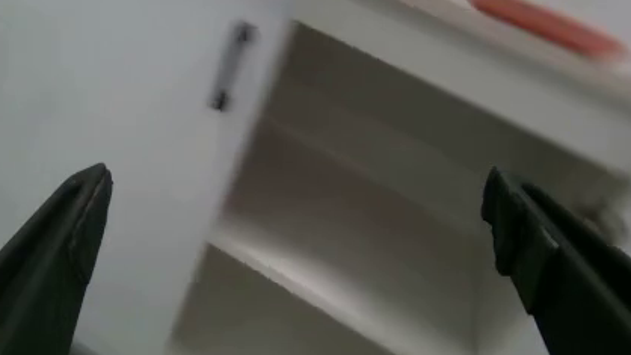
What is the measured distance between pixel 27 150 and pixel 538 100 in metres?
0.671

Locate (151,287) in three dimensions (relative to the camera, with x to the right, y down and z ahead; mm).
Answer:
(-239, 161, 691)

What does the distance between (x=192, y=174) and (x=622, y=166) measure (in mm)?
455

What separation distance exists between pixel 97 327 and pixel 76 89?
38.0 cm

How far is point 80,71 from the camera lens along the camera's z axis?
0.624m

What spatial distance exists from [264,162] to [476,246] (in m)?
0.382

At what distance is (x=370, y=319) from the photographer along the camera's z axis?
0.608 m

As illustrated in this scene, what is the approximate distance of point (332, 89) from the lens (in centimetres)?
94.2

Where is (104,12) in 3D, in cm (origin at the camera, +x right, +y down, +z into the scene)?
(-25.9, -20.2, 58.7)

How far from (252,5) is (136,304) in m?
0.462

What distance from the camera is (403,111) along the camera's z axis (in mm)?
923

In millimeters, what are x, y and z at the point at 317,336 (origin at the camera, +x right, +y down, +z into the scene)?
(1, 291, 897)

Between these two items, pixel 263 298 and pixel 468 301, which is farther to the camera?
pixel 263 298

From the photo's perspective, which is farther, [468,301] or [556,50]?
[468,301]

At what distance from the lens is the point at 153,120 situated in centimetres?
60.8

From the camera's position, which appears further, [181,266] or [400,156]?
[400,156]

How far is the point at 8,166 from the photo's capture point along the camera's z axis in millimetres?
722

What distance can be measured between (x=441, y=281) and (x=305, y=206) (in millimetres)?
229

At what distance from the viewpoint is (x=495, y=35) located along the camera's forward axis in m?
0.457

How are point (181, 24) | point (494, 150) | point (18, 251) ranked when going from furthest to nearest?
point (494, 150)
point (181, 24)
point (18, 251)

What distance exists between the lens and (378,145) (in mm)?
955

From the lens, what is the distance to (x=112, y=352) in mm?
760

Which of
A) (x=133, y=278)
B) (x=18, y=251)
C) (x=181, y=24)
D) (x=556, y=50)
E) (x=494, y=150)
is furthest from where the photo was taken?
(x=494, y=150)
